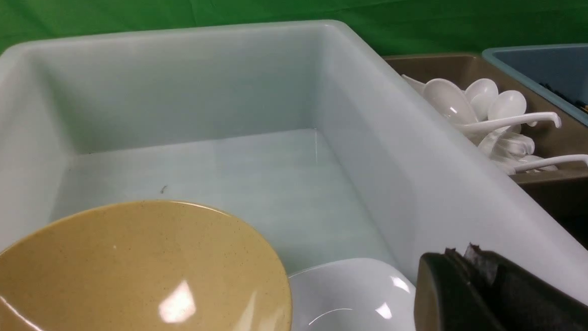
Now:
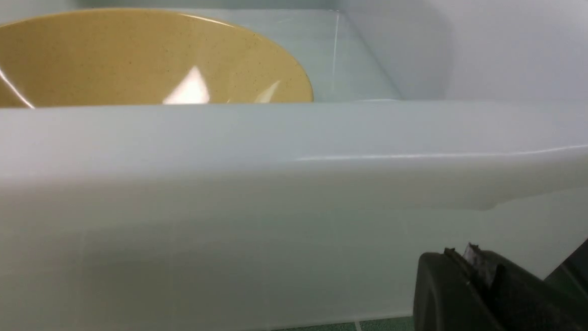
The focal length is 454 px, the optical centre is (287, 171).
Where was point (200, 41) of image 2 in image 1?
[190, 226]
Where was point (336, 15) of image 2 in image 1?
[315, 134]
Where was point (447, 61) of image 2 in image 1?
[413, 214]
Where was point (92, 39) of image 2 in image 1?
[95, 236]
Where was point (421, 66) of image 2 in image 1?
[392, 208]
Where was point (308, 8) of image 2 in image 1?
[288, 129]
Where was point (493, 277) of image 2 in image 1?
on the gripper
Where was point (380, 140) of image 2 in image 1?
out of view
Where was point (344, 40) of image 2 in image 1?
[323, 165]
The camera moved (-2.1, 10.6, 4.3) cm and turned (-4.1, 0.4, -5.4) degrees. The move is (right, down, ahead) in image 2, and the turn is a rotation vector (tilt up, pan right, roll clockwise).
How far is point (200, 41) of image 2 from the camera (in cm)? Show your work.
Match in image 1: (190, 226)
Lens distortion: small
With the camera's turn undone = (190, 226) rotated by (4.1, -0.4, 5.4) degrees = (184, 184)
Disparity in y = 184 − 41 = 143 px
Pixels from centre = 184 − 171 = 13 px
Depth = (focal length × move down − pixels from centre × move ahead) / disparity = (454 × 10.6 − 13 × 4.3) / 143 = (4812.4 − 55.9) / 143 = 4756.5 / 143 = 33.3 cm
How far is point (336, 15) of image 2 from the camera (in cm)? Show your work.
Match in image 1: (315, 134)
Lens distortion: small
With the camera's turn undone = (315, 134) rotated by (4.1, -0.4, 5.4) degrees = (317, 104)
Disparity in y = 104 − 15 = 89 px
Pixels from centre = 104 − 171 = -67 px
Depth = (focal length × move down − pixels from centre × move ahead) / disparity = (454 × 10.6 − (-67) × 4.3) / 89 = (4812.4 − (-288.1)) / 89 = 5100.5 / 89 = 57.3 cm
